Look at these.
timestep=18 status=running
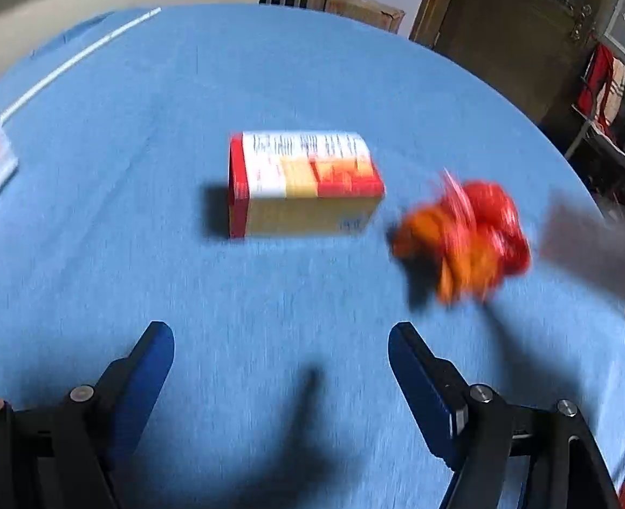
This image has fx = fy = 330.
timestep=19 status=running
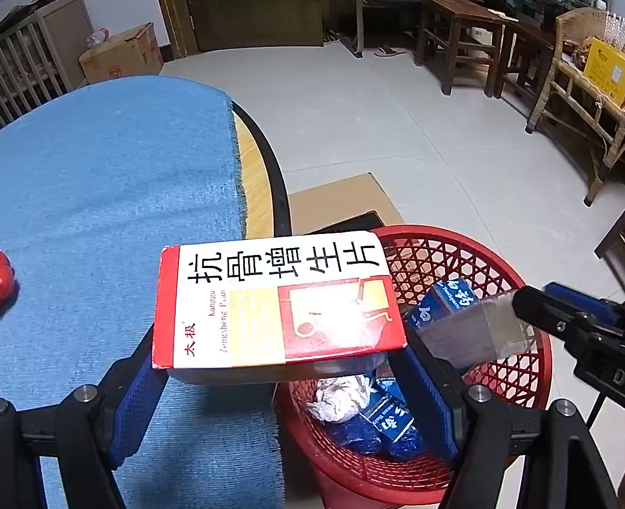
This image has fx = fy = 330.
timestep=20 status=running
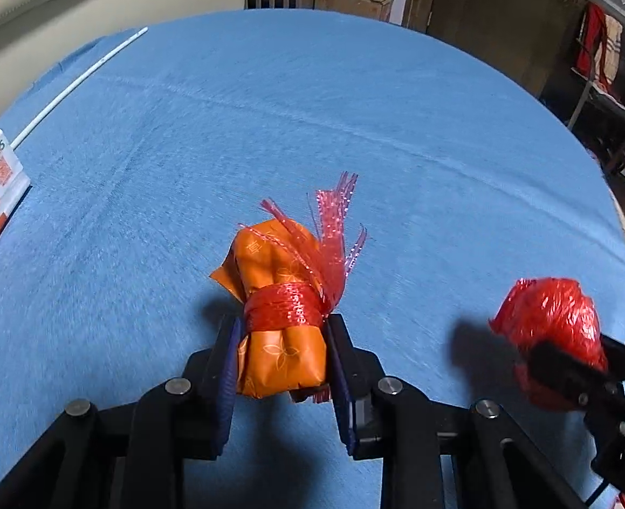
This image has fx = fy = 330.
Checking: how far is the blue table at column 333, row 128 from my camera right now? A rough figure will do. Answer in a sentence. The camera is 282 mm from the blue table at column 333, row 128.
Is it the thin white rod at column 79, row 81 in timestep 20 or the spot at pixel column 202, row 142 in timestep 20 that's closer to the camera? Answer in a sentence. The spot at pixel column 202, row 142 in timestep 20 is nearer.
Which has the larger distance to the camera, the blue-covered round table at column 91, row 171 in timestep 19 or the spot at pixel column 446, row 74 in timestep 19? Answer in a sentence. The spot at pixel column 446, row 74 in timestep 19, it's more distant.
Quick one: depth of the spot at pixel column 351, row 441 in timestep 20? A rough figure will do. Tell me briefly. 69 mm or so.
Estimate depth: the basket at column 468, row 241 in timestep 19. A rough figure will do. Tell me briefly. About 294 mm from the camera.
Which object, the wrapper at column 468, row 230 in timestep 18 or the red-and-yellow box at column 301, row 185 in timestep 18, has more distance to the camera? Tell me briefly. Probably the wrapper.
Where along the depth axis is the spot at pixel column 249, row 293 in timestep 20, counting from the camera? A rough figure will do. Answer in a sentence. The depth is 113 mm.
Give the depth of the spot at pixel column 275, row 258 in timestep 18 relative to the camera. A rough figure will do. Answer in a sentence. The spot at pixel column 275, row 258 in timestep 18 sits about 189 mm away.
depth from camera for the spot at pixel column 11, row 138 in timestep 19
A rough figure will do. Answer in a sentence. The depth is 411 mm.
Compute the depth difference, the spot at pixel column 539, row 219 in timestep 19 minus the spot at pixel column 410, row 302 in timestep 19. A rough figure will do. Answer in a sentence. It's 655 mm deeper.
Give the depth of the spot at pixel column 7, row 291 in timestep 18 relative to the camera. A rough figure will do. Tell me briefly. Roughly 131 mm from the viewpoint.
